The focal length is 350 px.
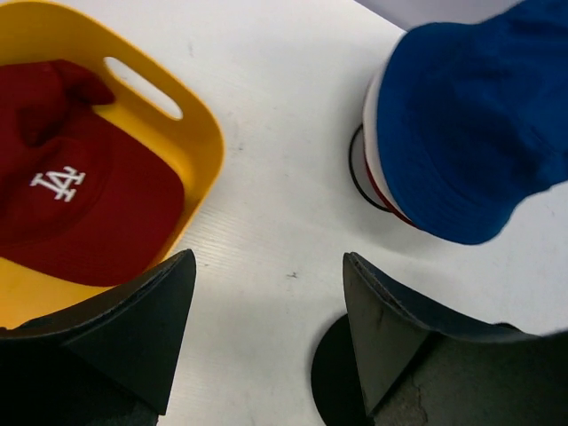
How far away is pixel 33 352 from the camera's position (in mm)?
53

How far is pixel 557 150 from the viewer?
271mm

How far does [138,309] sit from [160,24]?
424 mm

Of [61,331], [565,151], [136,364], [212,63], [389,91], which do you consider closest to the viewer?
[61,331]

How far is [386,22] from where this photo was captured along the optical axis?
20.88 inches

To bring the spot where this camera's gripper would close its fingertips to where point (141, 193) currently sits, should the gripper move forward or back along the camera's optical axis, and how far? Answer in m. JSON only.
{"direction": "forward", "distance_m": 0.197}

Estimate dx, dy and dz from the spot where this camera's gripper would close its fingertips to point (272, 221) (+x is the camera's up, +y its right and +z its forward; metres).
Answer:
(0.012, -0.008, 0.283)

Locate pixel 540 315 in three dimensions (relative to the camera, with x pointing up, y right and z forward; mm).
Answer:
(-162, 426, 567)

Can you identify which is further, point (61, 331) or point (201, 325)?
point (201, 325)

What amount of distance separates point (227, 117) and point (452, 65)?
25.0cm

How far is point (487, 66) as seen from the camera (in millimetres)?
278

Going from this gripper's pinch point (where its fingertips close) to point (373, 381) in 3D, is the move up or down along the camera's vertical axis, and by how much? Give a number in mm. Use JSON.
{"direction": "down", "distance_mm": 31}

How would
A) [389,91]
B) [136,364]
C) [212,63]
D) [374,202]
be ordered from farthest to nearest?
[374,202]
[212,63]
[389,91]
[136,364]

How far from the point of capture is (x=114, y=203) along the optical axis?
33.0 cm

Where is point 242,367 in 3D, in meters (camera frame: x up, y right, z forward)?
(-0.174, -0.045, 0.400)

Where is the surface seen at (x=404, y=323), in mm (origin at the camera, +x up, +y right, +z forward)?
(-23, 27, 76)

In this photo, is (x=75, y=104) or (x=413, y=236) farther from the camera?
(x=413, y=236)

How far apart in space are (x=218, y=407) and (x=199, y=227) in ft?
0.665

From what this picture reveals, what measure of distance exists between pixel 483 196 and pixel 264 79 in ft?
0.958

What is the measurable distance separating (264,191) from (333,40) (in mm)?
246

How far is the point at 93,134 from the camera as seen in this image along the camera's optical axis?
33.2 centimetres

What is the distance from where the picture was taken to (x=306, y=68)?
0.473 m

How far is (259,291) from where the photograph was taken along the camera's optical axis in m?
0.417

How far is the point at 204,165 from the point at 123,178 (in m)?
0.079

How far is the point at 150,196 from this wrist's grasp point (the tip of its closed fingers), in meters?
0.241

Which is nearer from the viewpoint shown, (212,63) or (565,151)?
(565,151)

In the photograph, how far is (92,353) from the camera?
0.069 metres
